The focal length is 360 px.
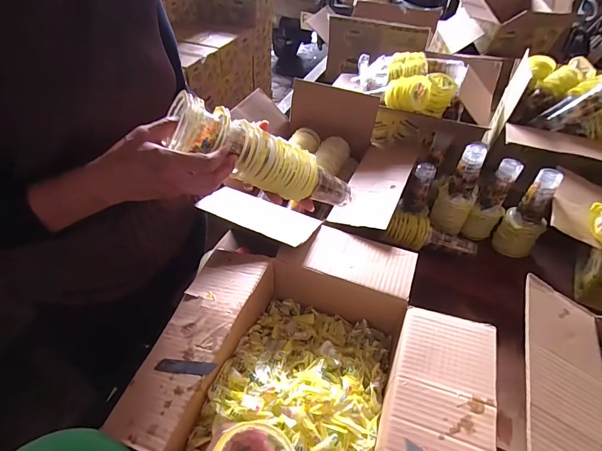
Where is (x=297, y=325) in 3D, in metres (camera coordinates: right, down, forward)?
(-0.008, 0.180, 0.638)

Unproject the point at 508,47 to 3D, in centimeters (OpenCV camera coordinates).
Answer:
(75.3, -65.4, 136.9)

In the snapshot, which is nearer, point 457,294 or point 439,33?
point 457,294

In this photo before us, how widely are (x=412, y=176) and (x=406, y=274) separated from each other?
11.03 inches

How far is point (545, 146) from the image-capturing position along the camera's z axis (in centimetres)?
88.4

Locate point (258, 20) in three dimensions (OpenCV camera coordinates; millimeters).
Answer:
(-219, -1035, 1789)

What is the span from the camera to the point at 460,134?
0.88 m

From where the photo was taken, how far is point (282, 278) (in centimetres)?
64.5

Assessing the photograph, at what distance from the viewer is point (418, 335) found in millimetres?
529

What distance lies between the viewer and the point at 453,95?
36.48 inches

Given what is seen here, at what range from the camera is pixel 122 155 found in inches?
14.93

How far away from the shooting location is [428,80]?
87.0 centimetres

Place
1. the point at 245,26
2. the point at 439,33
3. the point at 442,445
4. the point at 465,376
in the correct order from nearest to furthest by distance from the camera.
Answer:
the point at 442,445
the point at 465,376
the point at 439,33
the point at 245,26

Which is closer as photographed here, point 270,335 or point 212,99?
point 270,335

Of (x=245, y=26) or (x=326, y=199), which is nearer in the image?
(x=326, y=199)

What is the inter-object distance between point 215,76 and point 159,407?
1417mm

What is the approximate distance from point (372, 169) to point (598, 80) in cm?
59.6

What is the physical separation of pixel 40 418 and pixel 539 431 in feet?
3.58

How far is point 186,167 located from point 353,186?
461mm

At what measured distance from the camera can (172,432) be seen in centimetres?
42.5

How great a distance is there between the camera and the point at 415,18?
4.685 ft

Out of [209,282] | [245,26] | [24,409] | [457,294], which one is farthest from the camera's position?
[245,26]

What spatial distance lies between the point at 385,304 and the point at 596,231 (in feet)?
1.40
